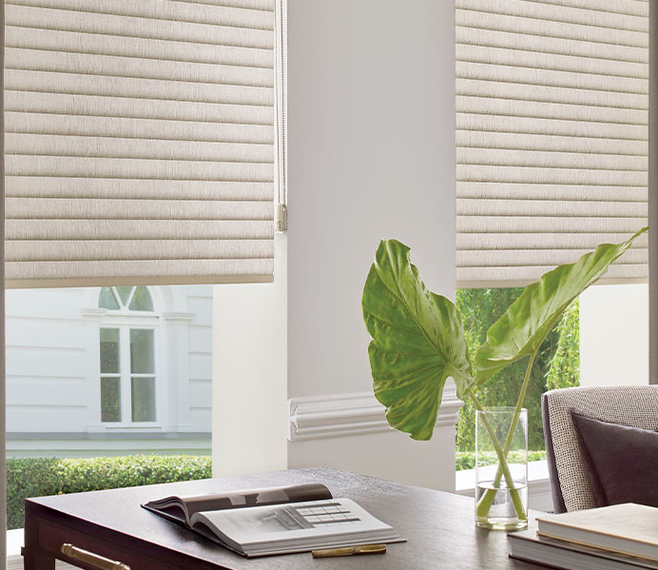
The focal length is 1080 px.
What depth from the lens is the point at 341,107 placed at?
104 inches

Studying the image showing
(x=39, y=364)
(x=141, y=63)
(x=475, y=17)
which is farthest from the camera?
(x=39, y=364)

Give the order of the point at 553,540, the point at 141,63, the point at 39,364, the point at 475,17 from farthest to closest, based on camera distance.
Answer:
the point at 39,364, the point at 475,17, the point at 141,63, the point at 553,540

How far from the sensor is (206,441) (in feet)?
16.5

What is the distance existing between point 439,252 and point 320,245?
1.21ft

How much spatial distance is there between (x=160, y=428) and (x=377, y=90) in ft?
8.45

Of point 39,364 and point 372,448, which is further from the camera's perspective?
point 39,364

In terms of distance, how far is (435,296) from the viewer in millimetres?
1737

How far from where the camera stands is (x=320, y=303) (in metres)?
2.62

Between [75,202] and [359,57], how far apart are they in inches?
31.4

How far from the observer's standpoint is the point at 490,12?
3.04 m

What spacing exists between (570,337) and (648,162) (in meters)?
2.13

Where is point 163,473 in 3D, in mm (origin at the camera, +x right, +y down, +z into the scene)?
(-695, 788, 4576)

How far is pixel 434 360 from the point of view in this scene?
1746mm

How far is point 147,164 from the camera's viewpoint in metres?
2.48

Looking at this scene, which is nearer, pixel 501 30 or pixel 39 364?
pixel 501 30

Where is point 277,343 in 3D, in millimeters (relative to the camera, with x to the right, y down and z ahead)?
(-124, 141, 2601)

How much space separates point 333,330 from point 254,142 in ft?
1.62

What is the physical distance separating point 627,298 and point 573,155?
20.9 inches

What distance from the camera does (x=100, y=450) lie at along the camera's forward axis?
4.75 m

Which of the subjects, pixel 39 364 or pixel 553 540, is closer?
pixel 553 540

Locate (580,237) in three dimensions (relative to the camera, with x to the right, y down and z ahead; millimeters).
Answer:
(754, -143, 3243)

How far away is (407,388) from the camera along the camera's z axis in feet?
5.76
